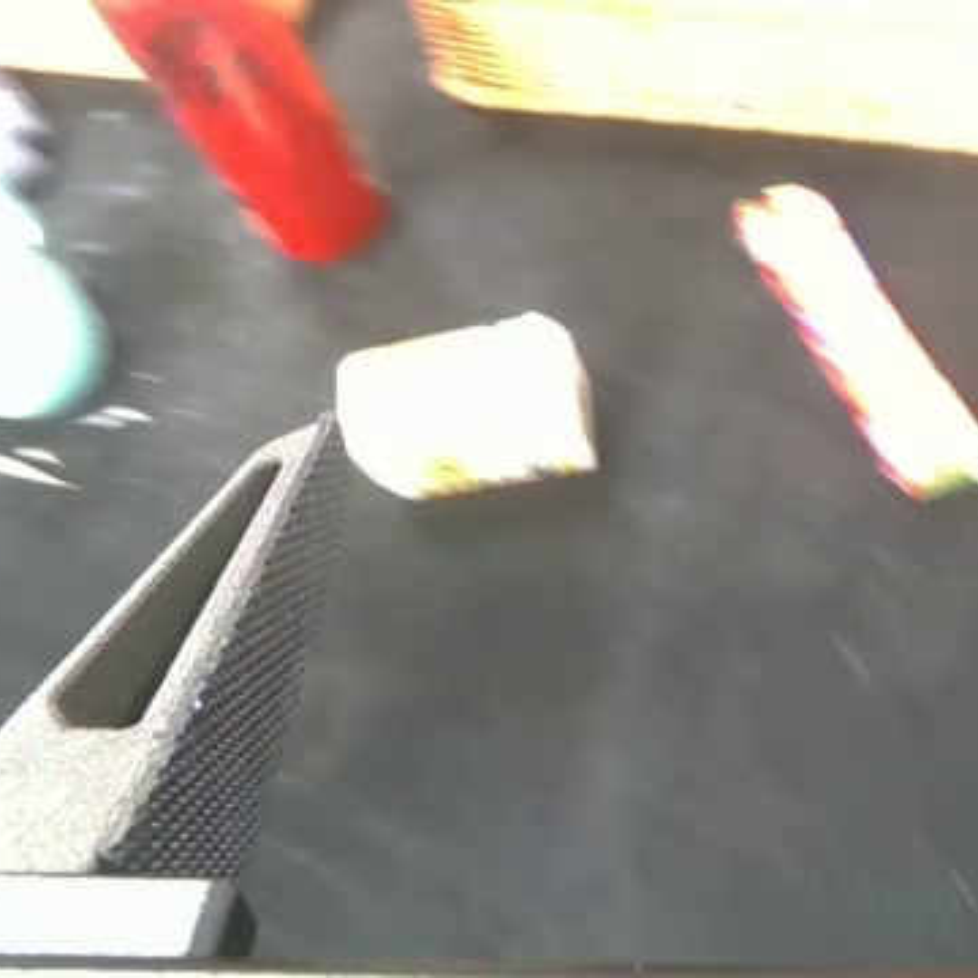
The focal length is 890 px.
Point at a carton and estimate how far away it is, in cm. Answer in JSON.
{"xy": [465, 408], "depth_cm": 30.9}
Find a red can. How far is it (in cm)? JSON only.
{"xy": [243, 123], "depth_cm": 32.5}
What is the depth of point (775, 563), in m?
0.308
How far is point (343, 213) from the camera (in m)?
0.379
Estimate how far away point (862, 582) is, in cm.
30.0
